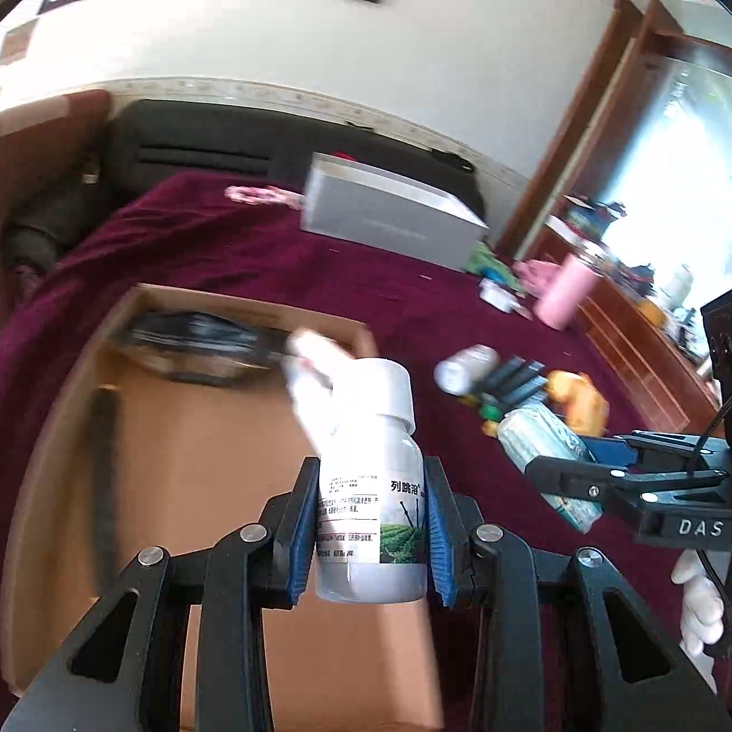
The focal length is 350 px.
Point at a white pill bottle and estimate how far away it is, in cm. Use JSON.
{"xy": [371, 514], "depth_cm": 9.3}
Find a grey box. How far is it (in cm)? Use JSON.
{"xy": [355, 201], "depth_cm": 45.0}
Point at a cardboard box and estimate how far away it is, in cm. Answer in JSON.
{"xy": [202, 456], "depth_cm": 19.2}
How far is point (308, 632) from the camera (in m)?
0.144
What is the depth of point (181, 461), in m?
0.184
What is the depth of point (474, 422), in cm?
31.6
